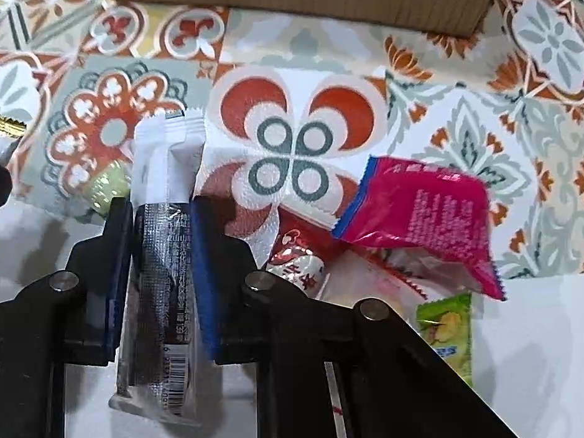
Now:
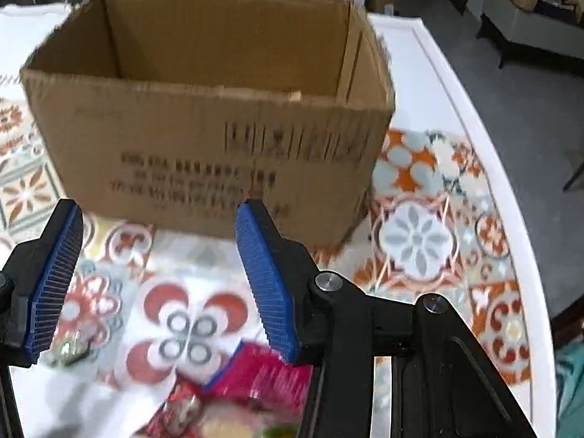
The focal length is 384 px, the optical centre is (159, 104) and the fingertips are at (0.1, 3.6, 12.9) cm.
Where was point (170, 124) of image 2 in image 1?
out of view
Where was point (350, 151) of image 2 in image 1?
out of view
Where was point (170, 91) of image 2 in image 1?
out of view
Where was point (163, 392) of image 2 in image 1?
[263, 244]
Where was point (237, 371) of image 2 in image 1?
[378, 202]
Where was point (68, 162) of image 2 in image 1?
out of view
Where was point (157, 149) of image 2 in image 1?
out of view
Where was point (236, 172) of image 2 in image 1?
out of view
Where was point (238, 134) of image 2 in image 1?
out of view
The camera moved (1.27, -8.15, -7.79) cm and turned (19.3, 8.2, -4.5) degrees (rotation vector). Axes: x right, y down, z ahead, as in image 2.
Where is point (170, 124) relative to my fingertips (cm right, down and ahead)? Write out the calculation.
Match in image 1: out of view, so can't triangulate
Depth by eye ≈ 22.3 cm
Right of the camera = (x − centre x) × depth ÷ focal length = (170 − 159) × 22.3 ÷ 384 = 0.6 cm
Down from the camera = (y − centre y) × depth ÷ focal length = (124 − 104) × 22.3 ÷ 384 = 1.2 cm
From the fingertips = (right, down, depth) − fingertips = (0.6, 1.2, 22.3) − (0.1, 3.6, 12.9) = (0.5, -2.4, 9.4) cm
Would the fingertips close on that exact spot? no
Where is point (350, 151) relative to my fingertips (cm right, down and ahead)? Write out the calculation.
Match in image 1: out of view, so can't triangulate
Depth by eye ≈ 19.7 cm
Right of the camera ≈ 10.8 cm
Down from the camera ≈ 2.7 cm
From the fingertips = (right, down, depth) − fingertips = (10.8, 2.7, 19.7) − (0.1, 3.6, 12.9) = (10.7, -0.9, 6.8) cm
Would the fingertips close on that exact spot? no
